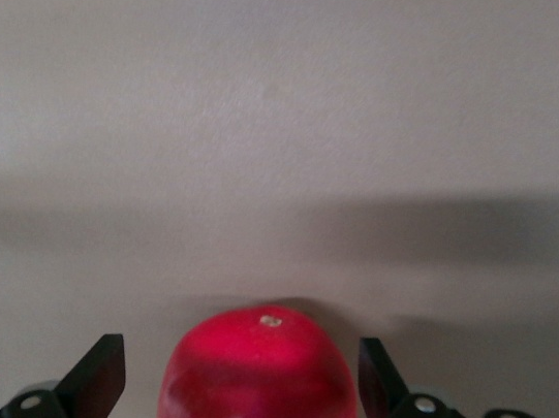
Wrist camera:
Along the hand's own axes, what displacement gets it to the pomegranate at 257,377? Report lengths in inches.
Right 0.2 inches, down 0.0 inches, back 0.9 inches.
